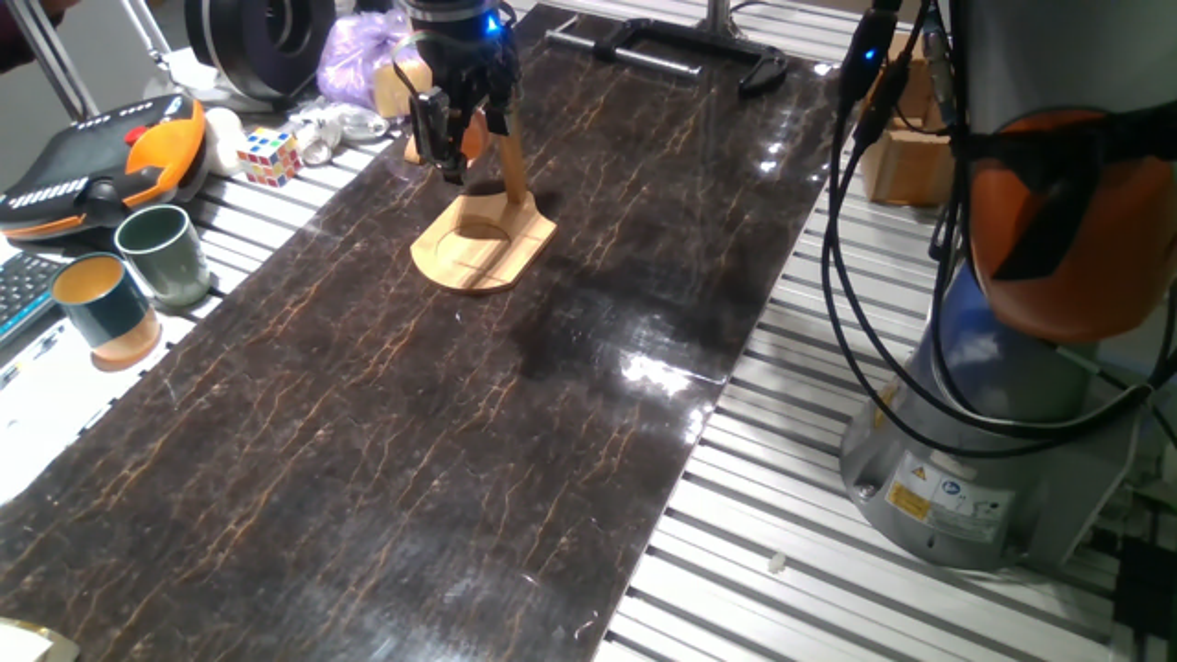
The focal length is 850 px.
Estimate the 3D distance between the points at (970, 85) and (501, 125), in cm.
48.1
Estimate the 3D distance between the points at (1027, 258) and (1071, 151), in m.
0.063
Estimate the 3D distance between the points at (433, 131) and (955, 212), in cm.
43.0
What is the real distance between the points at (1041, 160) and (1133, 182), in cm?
4.6
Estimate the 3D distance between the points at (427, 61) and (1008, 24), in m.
0.462
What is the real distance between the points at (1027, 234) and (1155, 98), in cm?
9.0
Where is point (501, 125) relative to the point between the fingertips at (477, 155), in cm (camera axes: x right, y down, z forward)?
2.2, -3.3, 1.8
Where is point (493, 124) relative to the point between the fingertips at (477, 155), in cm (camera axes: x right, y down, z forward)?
1.4, -3.6, 2.1
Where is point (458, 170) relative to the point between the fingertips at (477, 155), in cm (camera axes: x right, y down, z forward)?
-1.1, 2.3, -4.3
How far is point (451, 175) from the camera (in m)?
0.791
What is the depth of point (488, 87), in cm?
79.2
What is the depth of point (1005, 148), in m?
0.476
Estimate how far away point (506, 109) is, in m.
0.835
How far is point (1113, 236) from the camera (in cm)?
45.8
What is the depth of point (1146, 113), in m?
0.436
